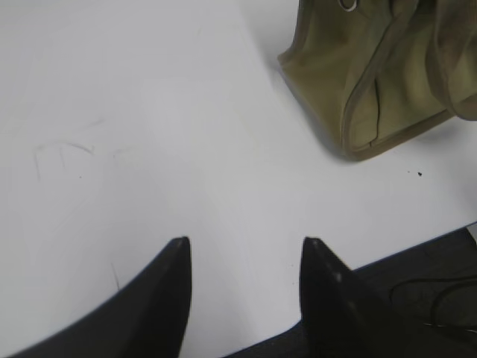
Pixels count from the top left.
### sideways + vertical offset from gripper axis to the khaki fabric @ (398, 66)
The sideways and vertical offset from the gripper's axis to the khaki fabric @ (398, 66) is 12.9 centimeters right and 4.3 centimeters up.

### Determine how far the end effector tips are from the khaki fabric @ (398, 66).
From the fingertips, the distance to the khaki fabric @ (398, 66) comes to 25.8 centimeters.

